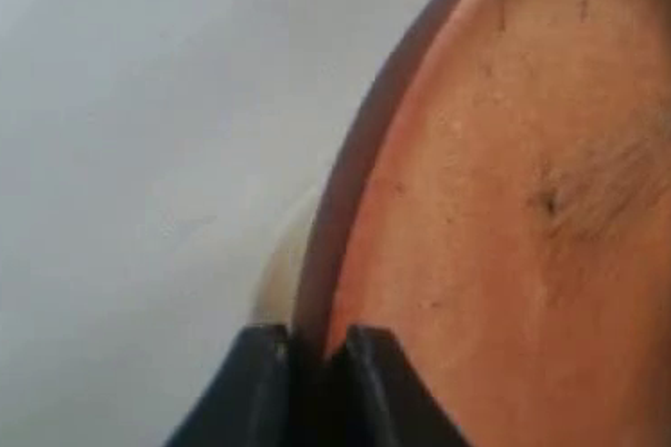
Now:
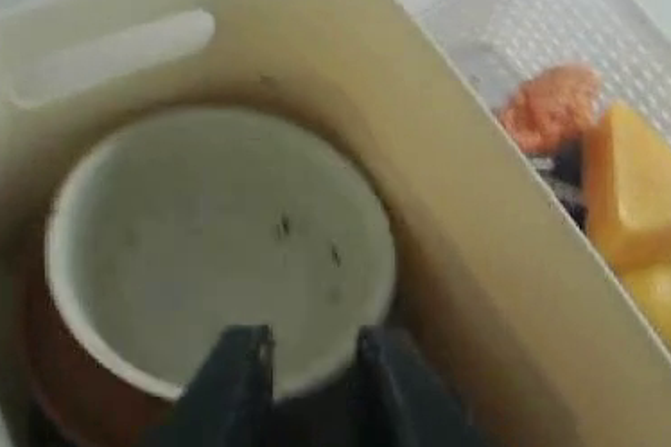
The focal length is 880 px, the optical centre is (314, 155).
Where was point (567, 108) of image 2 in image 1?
out of view
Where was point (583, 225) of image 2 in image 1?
out of view
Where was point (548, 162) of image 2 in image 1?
out of view
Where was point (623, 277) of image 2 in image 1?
out of view
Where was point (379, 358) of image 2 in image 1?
on the gripper
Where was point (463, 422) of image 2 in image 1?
on the gripper
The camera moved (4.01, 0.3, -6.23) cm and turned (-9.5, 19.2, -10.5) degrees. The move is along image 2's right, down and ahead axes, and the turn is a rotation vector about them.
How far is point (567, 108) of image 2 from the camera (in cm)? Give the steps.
In image 1: out of view, so can't triangulate
Estimated depth ≈ 37.8 cm
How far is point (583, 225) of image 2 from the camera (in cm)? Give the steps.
In image 1: out of view, so can't triangulate
Estimated depth ≈ 38.3 cm
